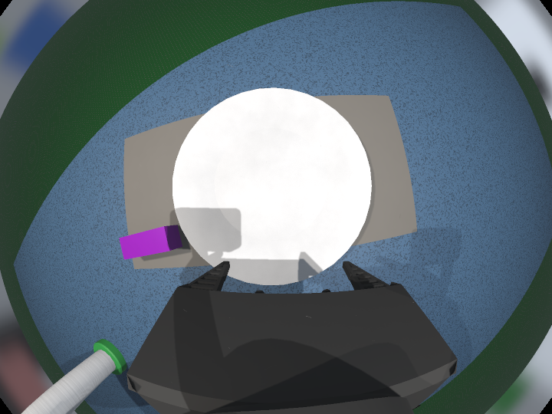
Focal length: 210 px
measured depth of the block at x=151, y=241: 24.3cm.
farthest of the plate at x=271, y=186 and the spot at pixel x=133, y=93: The spot at pixel x=133, y=93.
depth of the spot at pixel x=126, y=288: 28.4cm.
